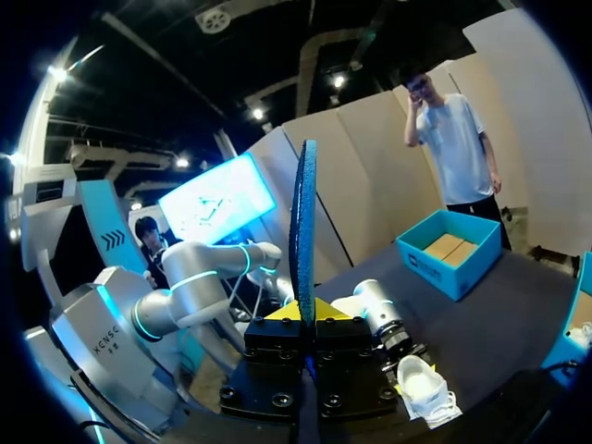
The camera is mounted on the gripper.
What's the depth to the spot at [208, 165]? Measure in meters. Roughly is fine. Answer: Roughly 3.91 meters
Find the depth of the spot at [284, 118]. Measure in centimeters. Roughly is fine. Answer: Roughly 412 centimeters
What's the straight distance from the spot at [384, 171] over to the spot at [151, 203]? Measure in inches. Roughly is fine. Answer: Roughly 184 inches
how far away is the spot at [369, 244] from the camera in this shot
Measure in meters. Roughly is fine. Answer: Roughly 2.10 meters
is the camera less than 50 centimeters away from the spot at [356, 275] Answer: No
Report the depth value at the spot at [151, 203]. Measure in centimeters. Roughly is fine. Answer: Roughly 337 centimeters
